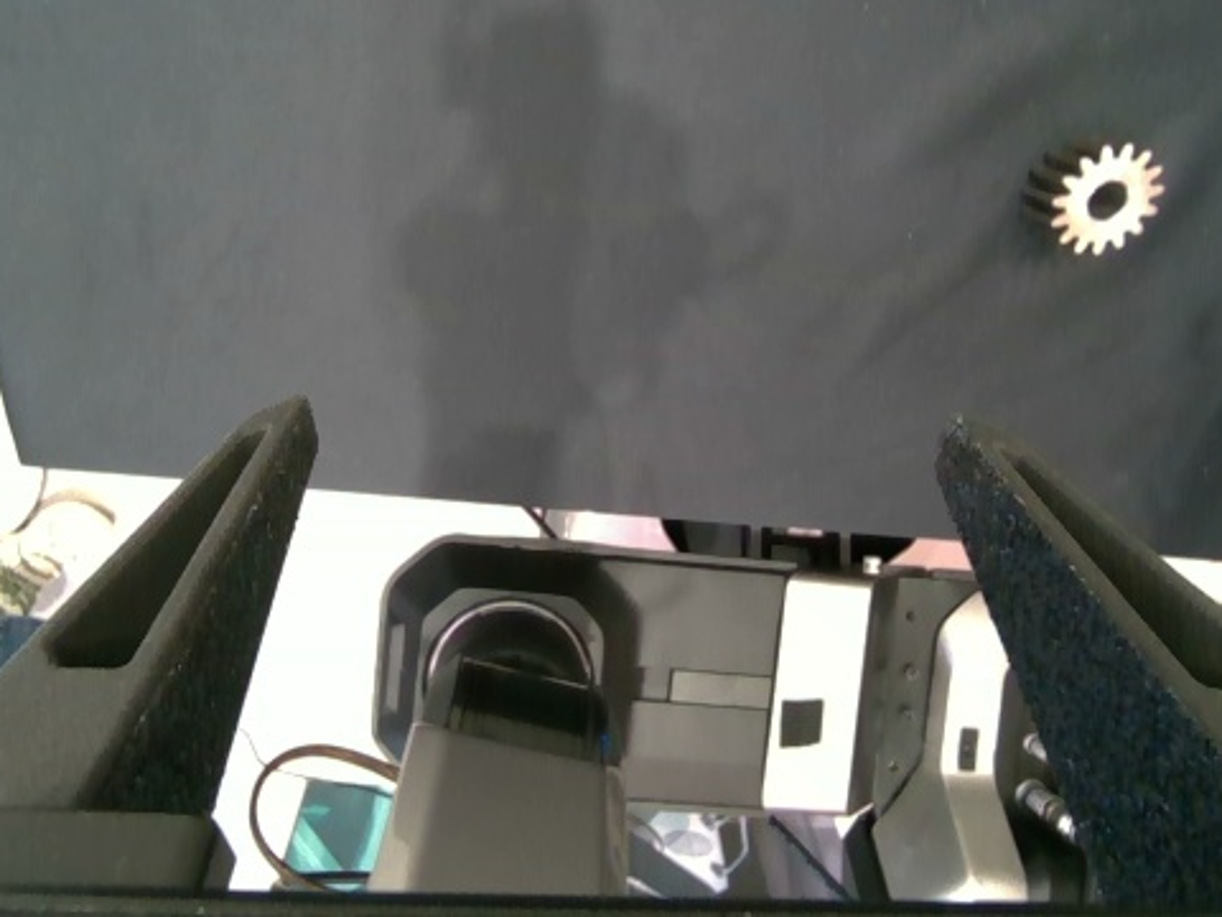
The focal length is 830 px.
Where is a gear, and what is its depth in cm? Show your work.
Position in the image: (1093, 192)
Opposite edges: (1090, 149), (1099, 253)
Size in the image = √((1099 - 1090)² + (253 - 149)²) = 104 px
Physical size ≈ 4.0 cm
Distance from the camera = focal length × physical size / size in the image = 830 × 4.0 / 104 = 31.9 cm
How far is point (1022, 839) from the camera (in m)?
0.48
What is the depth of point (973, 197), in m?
0.34
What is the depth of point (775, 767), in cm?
48.2
